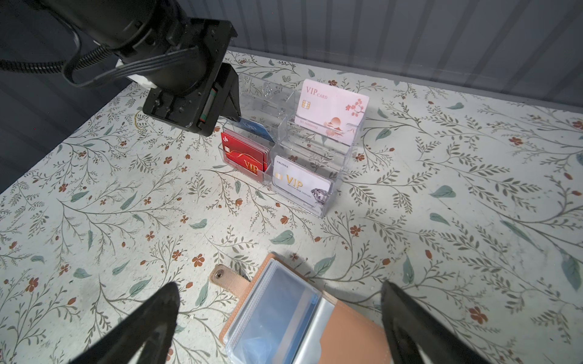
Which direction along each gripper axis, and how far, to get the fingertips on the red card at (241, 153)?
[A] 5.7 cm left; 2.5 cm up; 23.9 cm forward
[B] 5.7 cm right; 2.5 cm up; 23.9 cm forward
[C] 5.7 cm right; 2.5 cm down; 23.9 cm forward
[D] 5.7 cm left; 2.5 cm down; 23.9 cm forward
[D]

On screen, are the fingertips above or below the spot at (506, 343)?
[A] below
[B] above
[B]

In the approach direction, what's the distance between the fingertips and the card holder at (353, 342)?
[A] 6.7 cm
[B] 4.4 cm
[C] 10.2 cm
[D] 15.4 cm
[B]

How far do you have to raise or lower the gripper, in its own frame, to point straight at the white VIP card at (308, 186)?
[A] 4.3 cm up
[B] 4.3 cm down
[B]

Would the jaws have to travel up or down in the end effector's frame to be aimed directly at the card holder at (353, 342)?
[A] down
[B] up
[A]

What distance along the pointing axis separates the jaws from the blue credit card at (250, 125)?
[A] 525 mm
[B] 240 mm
[B]

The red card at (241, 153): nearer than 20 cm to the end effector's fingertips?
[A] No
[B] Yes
[A]

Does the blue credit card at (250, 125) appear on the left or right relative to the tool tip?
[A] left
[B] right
[A]

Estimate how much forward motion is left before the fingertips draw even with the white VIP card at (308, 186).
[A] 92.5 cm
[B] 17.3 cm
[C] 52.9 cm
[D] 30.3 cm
[B]

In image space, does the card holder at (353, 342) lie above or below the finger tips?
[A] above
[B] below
[B]

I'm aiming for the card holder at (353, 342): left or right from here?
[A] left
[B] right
[B]

